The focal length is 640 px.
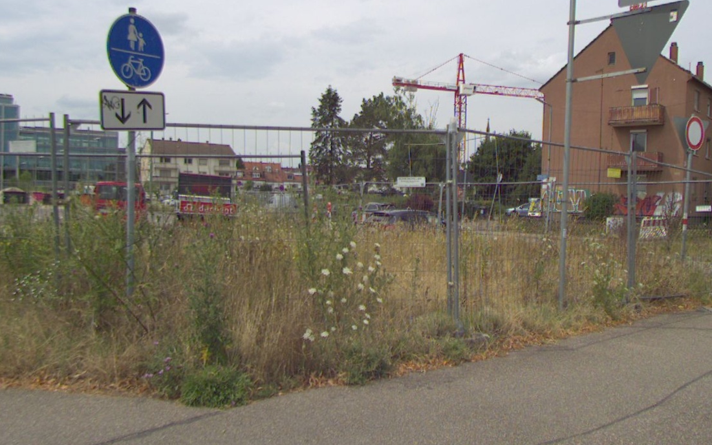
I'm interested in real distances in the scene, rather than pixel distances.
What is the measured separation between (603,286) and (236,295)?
14.8 ft

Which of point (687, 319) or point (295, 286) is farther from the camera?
point (687, 319)

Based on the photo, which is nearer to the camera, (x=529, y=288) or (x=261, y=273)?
(x=261, y=273)

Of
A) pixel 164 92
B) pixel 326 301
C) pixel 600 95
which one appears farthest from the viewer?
pixel 600 95

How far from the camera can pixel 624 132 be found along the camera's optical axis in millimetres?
41319

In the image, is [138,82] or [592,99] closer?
[138,82]

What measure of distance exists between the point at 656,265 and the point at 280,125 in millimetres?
5726

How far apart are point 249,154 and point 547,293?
3.66 meters

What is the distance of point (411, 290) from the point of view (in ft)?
21.5

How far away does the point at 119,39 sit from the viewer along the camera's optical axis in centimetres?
541

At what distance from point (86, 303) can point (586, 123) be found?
138 feet

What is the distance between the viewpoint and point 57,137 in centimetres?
567

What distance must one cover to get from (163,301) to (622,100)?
41.5 metres

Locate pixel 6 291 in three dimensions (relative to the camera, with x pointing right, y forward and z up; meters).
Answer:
(-3.42, 6.36, -0.65)

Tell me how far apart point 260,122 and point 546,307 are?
3.59m

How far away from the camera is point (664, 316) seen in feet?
25.6

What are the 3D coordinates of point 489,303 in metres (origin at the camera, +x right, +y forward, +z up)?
(1.37, 6.59, -0.80)

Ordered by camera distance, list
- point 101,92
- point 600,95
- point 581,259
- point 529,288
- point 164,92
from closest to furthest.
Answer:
1. point 101,92
2. point 164,92
3. point 529,288
4. point 581,259
5. point 600,95

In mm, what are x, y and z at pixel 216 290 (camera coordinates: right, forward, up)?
(-1213, 5619, -563)

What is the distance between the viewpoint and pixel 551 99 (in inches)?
1748

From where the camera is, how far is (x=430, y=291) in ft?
20.4

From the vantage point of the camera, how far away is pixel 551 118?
4441cm

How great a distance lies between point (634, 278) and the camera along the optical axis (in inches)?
316
